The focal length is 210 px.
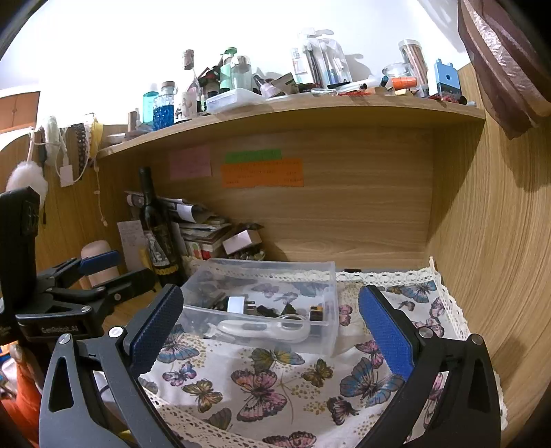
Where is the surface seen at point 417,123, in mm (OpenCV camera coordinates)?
(279, -197, 292)

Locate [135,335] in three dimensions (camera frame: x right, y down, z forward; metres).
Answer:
(-0.054, 0.043, 0.065)

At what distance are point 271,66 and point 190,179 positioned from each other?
1.243 feet

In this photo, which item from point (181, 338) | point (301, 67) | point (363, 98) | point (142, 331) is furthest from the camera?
point (301, 67)

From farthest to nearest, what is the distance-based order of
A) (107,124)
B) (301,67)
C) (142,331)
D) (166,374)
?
(107,124), (301,67), (166,374), (142,331)

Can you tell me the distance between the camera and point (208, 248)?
490mm

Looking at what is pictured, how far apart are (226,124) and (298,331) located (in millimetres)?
322

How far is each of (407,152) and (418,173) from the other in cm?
5.5

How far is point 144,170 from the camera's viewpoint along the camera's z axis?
393 mm

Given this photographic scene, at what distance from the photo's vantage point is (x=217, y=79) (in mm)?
394

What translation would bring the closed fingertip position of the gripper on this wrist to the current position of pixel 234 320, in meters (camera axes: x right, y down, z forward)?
(-0.051, 0.094, 0.150)

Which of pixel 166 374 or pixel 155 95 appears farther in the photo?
pixel 155 95

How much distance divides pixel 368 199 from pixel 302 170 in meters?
0.17

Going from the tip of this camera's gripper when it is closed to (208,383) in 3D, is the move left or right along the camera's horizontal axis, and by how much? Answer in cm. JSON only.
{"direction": "left", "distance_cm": 8.6}

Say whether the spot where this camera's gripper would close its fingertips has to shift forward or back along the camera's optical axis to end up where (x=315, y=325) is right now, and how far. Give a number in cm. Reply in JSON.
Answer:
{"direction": "forward", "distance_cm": 12.0}

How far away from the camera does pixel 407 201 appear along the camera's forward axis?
421mm

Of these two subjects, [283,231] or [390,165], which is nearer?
[390,165]

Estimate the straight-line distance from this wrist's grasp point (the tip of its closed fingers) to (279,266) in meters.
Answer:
0.28

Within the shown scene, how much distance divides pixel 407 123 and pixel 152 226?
56.7 centimetres

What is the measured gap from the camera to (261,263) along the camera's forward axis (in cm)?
41.7

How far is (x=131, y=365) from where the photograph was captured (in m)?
0.05

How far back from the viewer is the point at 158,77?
50.3 centimetres

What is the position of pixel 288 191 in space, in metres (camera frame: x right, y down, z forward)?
(0.045, -0.089, 0.503)

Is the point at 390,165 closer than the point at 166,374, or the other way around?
the point at 166,374

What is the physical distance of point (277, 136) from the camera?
0.47m

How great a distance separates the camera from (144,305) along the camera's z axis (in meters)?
0.41

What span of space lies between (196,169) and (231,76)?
28.0 centimetres
